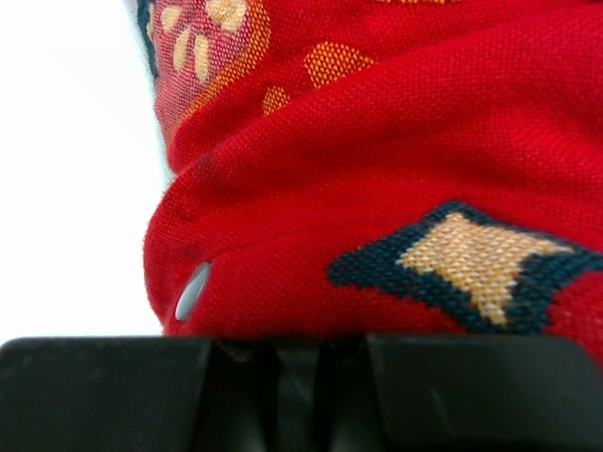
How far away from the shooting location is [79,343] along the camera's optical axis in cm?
3.3

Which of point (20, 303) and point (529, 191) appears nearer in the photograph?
point (529, 191)

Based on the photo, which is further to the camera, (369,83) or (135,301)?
(135,301)

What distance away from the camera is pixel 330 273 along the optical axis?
0.073m

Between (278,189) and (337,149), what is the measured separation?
0.018 m

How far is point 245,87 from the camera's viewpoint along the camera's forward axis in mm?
111

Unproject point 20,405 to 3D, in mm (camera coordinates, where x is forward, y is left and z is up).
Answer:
(30, 23, -14)

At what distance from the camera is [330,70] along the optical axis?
3.86 inches

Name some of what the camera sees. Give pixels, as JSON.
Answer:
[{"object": "small grey snap button", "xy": [190, 293]}, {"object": "pillowcase", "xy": [396, 188]}]

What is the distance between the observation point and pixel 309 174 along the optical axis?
94mm

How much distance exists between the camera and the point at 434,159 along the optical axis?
8.8 cm

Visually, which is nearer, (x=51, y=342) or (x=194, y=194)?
(x=51, y=342)

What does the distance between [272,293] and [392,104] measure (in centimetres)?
5.1

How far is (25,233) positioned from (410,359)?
0.280 m

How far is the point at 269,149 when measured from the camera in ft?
0.305

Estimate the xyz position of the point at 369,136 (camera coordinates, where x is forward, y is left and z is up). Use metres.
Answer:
(0.088, -0.017, 0.022)

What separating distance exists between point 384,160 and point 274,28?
0.051m

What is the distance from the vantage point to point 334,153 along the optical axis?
0.091m
